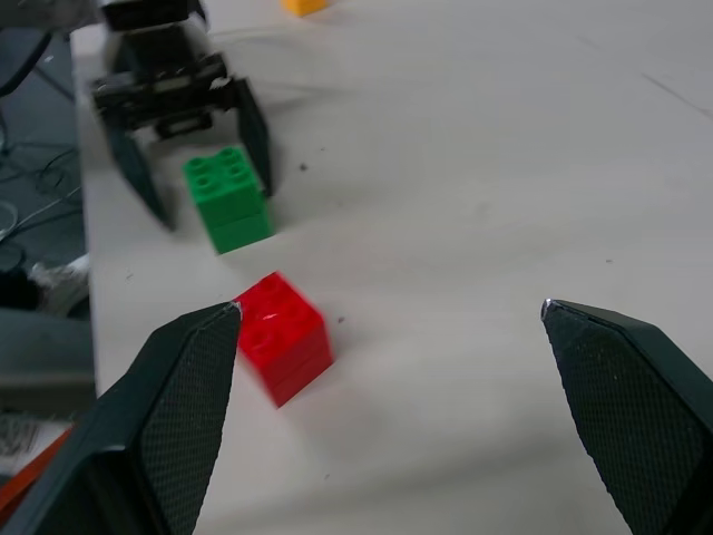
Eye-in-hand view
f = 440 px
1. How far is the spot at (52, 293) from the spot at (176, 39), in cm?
104.7cm
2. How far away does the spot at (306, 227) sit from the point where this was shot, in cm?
22.8cm
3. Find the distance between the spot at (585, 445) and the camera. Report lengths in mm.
85mm
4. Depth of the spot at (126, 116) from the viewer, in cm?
23.5cm
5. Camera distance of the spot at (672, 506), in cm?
6.3cm
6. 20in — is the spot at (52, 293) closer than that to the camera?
No
